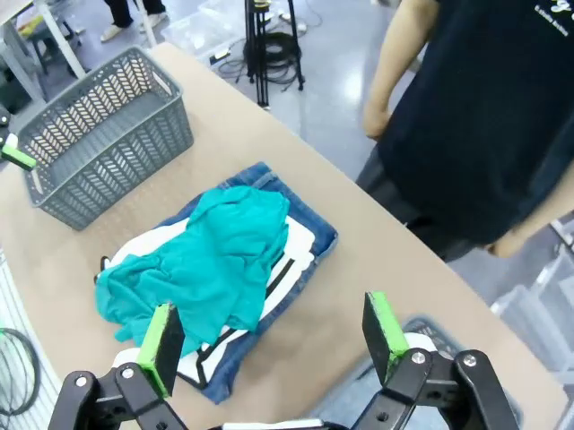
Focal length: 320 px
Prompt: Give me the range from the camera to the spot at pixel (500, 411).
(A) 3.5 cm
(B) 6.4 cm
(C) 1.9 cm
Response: B

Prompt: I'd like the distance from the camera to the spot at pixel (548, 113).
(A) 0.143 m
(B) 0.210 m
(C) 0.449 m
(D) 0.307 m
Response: D

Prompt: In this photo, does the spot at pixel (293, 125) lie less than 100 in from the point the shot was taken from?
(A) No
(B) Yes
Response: B

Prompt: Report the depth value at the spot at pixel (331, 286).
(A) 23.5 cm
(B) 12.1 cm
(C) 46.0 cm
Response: C

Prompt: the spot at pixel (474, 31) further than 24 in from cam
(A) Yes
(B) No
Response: B

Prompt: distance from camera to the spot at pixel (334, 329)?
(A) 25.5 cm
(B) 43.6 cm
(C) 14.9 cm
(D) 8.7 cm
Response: B

